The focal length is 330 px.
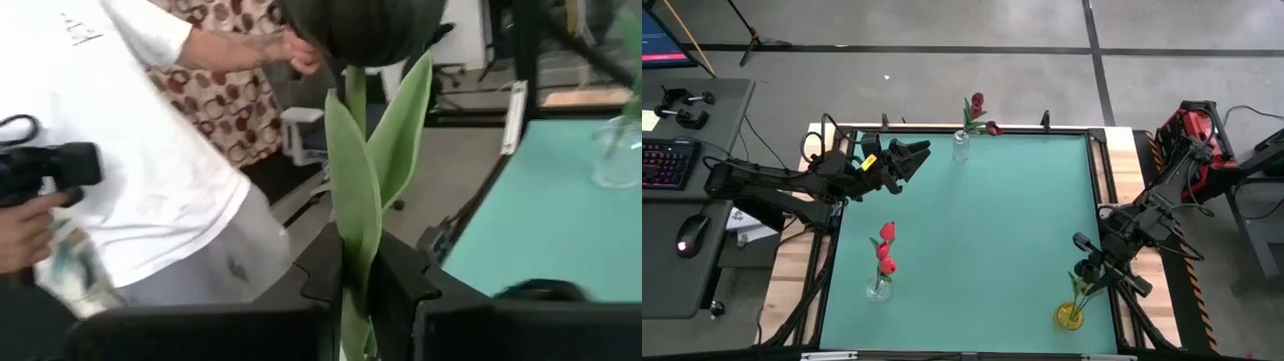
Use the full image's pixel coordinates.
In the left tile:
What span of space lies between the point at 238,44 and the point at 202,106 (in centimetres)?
131.0

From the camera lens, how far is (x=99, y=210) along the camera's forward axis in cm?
55.3

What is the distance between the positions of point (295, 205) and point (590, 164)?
6.427 feet

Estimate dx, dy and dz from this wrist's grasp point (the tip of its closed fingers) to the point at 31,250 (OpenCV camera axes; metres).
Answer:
(-0.374, 0.066, 0.287)

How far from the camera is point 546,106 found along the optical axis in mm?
719

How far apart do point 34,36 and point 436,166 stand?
2.110 meters

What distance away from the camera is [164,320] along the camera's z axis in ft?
0.114

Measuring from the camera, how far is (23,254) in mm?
391

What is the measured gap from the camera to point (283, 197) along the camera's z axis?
94.31 inches

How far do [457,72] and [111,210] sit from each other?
3.805 metres

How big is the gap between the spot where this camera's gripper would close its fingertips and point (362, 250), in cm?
2.1

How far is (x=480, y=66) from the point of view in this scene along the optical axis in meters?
3.465

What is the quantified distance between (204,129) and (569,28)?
1778mm

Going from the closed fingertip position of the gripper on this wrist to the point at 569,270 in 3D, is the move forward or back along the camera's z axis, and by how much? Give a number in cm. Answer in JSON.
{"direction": "forward", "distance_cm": 29.5}

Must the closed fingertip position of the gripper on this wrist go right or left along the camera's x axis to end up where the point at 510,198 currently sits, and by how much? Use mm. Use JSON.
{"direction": "right", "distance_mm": 295}

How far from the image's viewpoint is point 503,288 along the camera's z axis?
0.413 m

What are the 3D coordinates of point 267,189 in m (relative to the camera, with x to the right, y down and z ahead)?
(-0.421, 0.054, 2.283)

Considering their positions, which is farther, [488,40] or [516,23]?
[488,40]

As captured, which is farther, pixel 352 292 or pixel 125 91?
pixel 125 91

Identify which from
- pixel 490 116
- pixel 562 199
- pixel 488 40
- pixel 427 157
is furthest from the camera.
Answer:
pixel 488 40

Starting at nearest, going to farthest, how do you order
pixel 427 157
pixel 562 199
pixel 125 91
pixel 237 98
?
pixel 562 199
pixel 125 91
pixel 237 98
pixel 427 157

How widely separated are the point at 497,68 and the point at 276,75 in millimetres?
2459

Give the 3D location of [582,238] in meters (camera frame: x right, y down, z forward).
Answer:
(0.344, 0.077, 0.436)

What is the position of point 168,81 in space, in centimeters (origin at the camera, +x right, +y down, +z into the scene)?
(-86.5, -54.3, 176.6)

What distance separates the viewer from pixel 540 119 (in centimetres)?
69.0

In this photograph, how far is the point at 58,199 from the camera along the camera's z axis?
0.416 metres

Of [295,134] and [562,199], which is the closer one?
[562,199]
